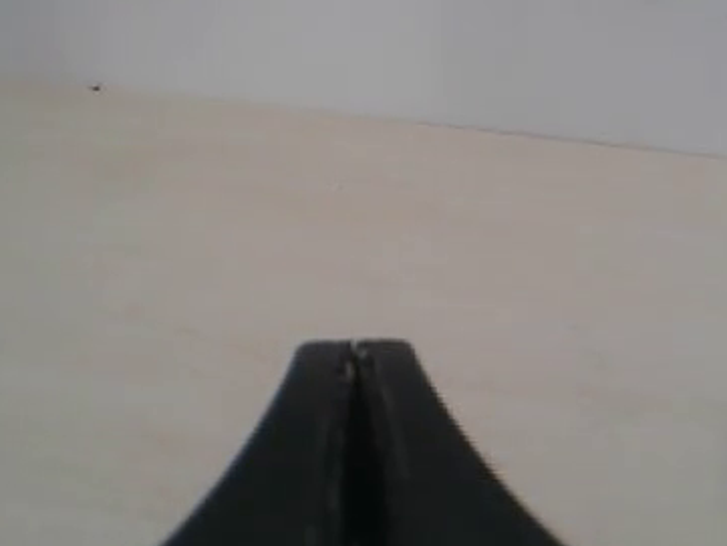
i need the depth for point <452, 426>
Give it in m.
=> 0.097 m.
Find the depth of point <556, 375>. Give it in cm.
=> Depth: 47.8 cm.
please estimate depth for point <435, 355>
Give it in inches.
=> Its depth is about 19.0 in.
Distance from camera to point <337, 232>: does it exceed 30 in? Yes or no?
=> no
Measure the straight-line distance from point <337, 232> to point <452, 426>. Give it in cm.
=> I'd say 47.8 cm.
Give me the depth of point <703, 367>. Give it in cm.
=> 49.1 cm from the camera.
